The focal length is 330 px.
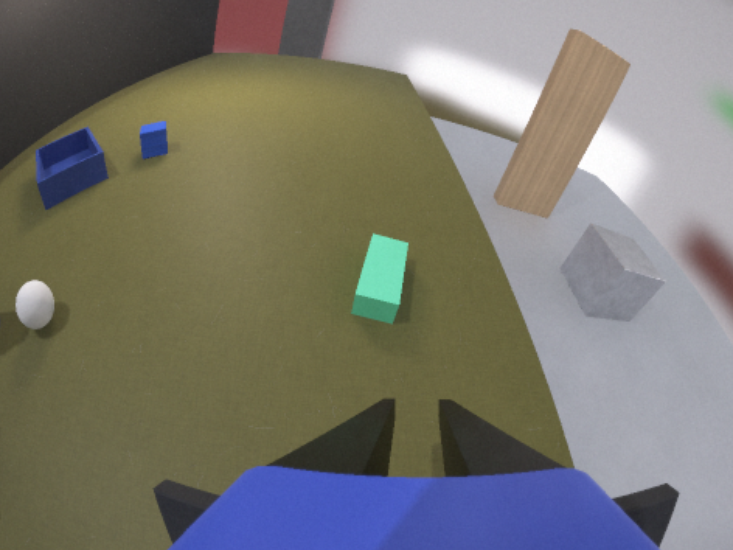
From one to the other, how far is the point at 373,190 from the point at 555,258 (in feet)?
7.10

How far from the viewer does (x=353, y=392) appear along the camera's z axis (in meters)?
0.23

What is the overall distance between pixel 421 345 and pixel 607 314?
2.09 meters

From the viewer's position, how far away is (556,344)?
4.980ft

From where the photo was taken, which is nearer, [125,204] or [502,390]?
[502,390]

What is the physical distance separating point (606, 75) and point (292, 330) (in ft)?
8.99

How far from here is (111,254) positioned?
28.8 centimetres

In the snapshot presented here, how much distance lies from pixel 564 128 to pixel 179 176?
2.57 metres

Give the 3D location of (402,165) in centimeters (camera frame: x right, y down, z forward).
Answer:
(5.8, -18.8, 54.7)

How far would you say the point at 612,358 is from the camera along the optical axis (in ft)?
4.95

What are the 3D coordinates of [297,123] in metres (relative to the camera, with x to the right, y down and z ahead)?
(-0.146, -0.304, 0.617)

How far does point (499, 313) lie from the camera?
0.32 meters

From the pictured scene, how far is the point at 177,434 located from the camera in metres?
0.18

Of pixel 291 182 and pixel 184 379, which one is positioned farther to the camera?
pixel 291 182

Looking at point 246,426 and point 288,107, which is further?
point 288,107

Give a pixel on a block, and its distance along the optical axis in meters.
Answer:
(381, 280), 0.291 meters

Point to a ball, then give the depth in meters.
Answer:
(44, 305), 0.197 meters

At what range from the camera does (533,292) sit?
1.79 meters

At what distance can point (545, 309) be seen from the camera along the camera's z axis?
170.3 centimetres

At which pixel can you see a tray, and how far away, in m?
[73,174], 0.334 m
